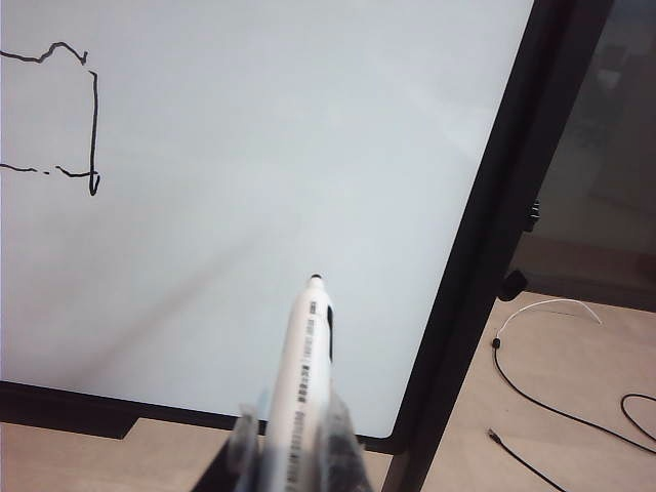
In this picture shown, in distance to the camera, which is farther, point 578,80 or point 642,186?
point 642,186

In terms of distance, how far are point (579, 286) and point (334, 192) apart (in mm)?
2293

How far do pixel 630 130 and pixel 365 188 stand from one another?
204.7 cm

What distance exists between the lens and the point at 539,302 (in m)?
2.179

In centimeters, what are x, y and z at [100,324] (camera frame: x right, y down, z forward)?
(-17.6, 6.0, 35.4)

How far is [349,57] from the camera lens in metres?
0.270

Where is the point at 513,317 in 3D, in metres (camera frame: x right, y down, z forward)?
(0.766, 0.311, 2.001)

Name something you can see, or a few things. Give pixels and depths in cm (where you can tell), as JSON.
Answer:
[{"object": "whiteboard", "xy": [309, 123], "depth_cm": 28.6}, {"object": "pen", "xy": [302, 359]}]

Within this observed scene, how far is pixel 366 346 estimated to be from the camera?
35.8 cm

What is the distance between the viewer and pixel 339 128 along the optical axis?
28.7cm

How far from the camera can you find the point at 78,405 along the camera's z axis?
1.261 feet

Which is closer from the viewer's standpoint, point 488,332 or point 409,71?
point 409,71

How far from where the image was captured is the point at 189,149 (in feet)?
0.967

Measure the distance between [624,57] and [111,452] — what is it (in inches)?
84.53

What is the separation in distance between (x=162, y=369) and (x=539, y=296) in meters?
2.189

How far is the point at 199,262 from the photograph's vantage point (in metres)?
0.330

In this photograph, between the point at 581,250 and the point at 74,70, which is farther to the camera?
the point at 581,250

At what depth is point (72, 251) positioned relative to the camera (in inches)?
12.93
